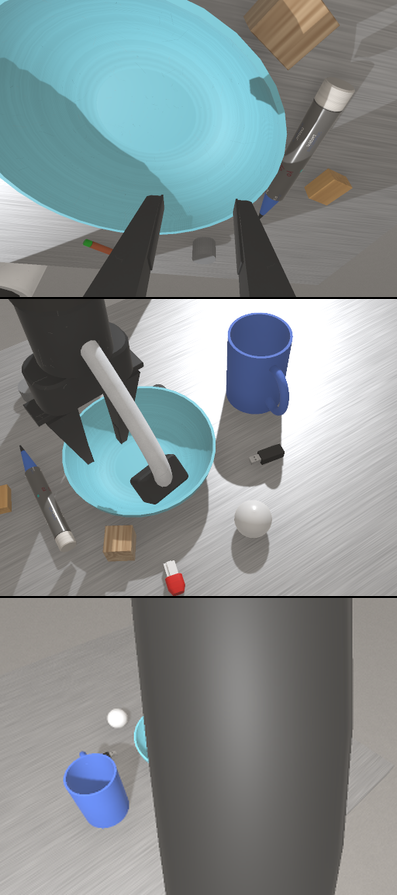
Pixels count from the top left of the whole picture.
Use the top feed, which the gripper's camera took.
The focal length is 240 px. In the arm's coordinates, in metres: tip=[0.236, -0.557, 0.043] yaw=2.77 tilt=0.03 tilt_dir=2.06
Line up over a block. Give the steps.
Block: pixel (290, 21)
Going straight down, the gripper lands at: (202, 116)
Offset right in the image ≈ 0.036 m
Offset up in the image ≈ 0.068 m
Image right, in the arm's axes = (cos(yaw), sin(yaw)) = (cos(2.77), sin(2.77)) = (-0.932, 0.363)
Image up, in the arm's axes = (-sin(yaw), cos(yaw)) = (-0.363, -0.932)
Move = offset right * image right + offset up * image up = 0.036 * (-0.932, 0.363) + 0.068 * (-0.363, -0.932) = (-0.058, -0.050) m
Goal = tip + move = (0.236, -0.557) + (-0.058, -0.050) = (0.178, -0.607) m
Distance to move = sqrt((-0.058)^2 + (-0.050)^2) = 0.077 m
Already lined up (within 0.02 m)? 0.077 >= 0.02, so no
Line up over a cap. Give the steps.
Cap: pixel (204, 250)
Going straight down, the gripper lands at: (202, 116)
Offset right in the image ≈ 0.010 m
Offset up in the image ≈ -0.170 m
Image right, in the arm's axes = (cos(yaw), sin(yaw)) = (cos(2.77), sin(2.77)) = (-0.932, 0.363)
Image up, in the arm's axes = (-sin(yaw), cos(yaw)) = (-0.363, -0.932)
Move = offset right * image right + offset up * image up = 0.010 * (-0.932, 0.363) + (-0.170) * (-0.363, -0.932) = (0.052, 0.162) m
Goal = tip + move = (0.236, -0.557) + (0.052, 0.162) = (0.288, -0.395) m
Distance to move = sqrt(0.052^2 + 0.162^2) = 0.170 m
Already lined up (within 0.02 m)? 0.170 >= 0.02, so no
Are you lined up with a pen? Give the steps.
Pen: pixel (97, 246)
Going straight down, the gripper lands at: (202, 116)
Offset right in the image ≈ -0.115 m
Offset up in the image ≈ -0.190 m
Image right, in the arm's axes = (cos(yaw), sin(yaw)) = (cos(2.77), sin(2.77)) = (-0.932, 0.363)
Image up, in the arm's axes = (-sin(yaw), cos(yaw)) = (-0.363, -0.932)
Move = offset right * image right + offset up * image up = -0.115 * (-0.932, 0.363) + (-0.190) * (-0.363, -0.932) = (0.176, 0.135) m
Goal = tip + move = (0.236, -0.557) + (0.176, 0.135) = (0.412, -0.422) m
Distance to move = sqrt(0.176^2 + 0.135^2) = 0.222 m
Lined up (within 0.02 m)? 0.222 >= 0.02, so no
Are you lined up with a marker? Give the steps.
Marker: pixel (308, 138)
Going straight down, the gripper lands at: (202, 116)
Offset right in the image ≈ 0.071 m
Offset up in the image ≈ -0.004 m
Image right, in the arm's axes = (cos(yaw), sin(yaw)) = (cos(2.77), sin(2.77)) = (-0.932, 0.363)
Image up, in the arm's axes = (-sin(yaw), cos(yaw)) = (-0.363, -0.932)
Move = offset right * image right + offset up * image up = 0.071 * (-0.932, 0.363) + (-0.004) * (-0.363, -0.932) = (-0.065, 0.030) m
Goal = tip + move = (0.236, -0.557) + (-0.065, 0.030) = (0.171, -0.527) m
Distance to move = sqrt((-0.065)^2 + 0.030^2) = 0.072 m
Lined up (within 0.02 m)? 0.072 >= 0.02, so no
